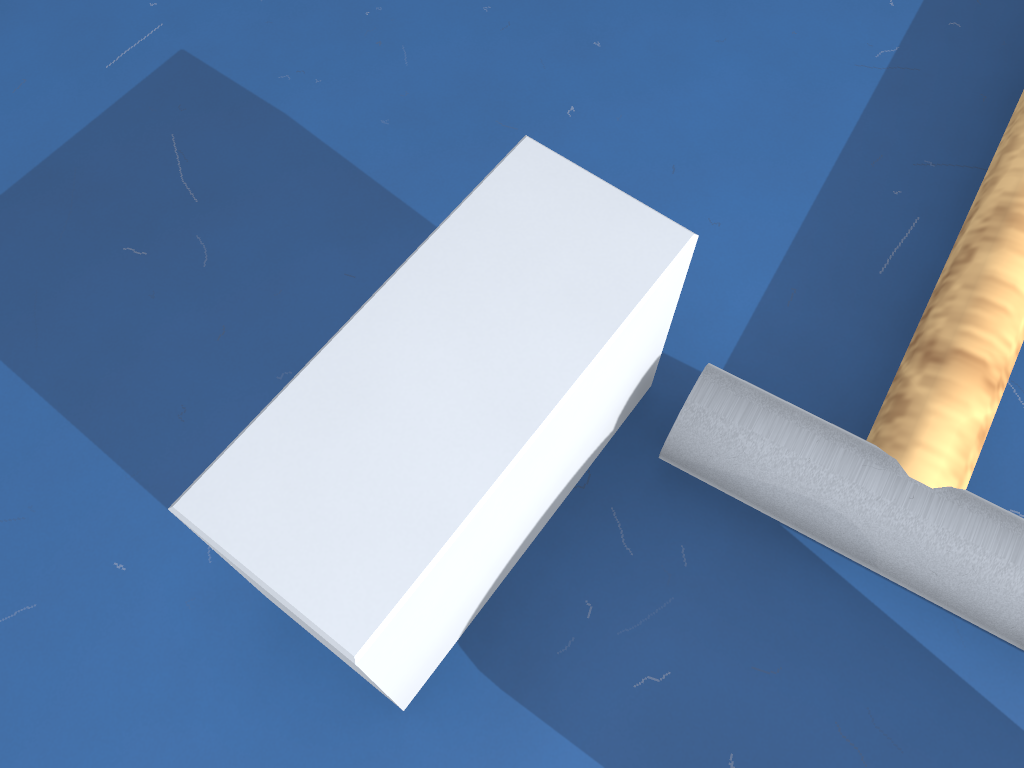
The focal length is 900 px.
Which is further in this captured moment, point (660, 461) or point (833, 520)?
point (660, 461)

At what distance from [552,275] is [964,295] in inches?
4.71

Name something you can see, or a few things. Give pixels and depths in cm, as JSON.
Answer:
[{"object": "box", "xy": [448, 416], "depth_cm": 16.2}]

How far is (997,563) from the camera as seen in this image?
196 millimetres

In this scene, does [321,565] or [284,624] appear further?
[284,624]

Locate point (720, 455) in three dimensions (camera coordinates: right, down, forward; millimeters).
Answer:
(49, 17, 211)

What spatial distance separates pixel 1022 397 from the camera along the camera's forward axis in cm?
24.1

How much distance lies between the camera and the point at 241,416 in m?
0.239

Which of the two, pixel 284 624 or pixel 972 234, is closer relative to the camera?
pixel 284 624

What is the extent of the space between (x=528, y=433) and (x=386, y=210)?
131 millimetres

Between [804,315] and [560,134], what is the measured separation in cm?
9.4

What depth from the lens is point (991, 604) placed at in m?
0.197

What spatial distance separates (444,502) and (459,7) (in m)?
0.212

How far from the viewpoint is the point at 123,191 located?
0.272m

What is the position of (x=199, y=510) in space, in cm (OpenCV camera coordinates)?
(-5.4, 2.2, 15.4)

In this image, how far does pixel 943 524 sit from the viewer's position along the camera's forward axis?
19.9 cm

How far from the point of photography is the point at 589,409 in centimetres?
18.7

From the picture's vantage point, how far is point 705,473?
216 millimetres
